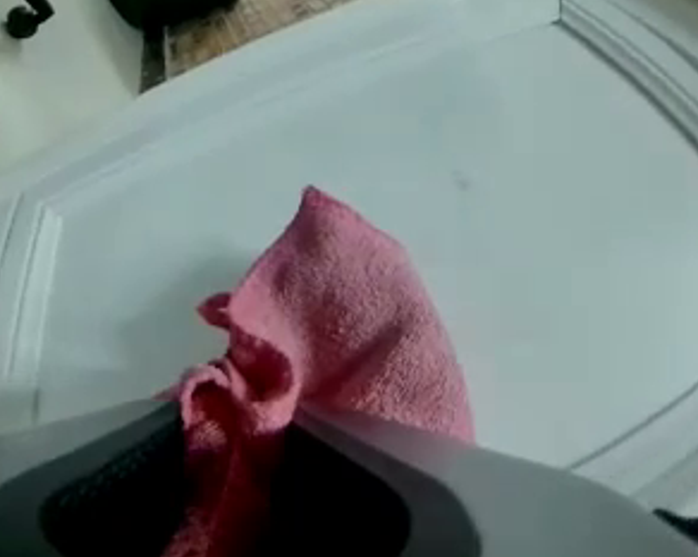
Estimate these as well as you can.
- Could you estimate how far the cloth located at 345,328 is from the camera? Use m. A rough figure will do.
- 0.12 m
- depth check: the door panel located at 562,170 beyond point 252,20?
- no
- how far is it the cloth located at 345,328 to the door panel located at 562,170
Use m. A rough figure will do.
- 0.11 m
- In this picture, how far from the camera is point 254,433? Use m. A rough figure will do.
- 0.10 m
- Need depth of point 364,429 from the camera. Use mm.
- 96 mm
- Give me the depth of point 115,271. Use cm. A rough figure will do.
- 15 cm
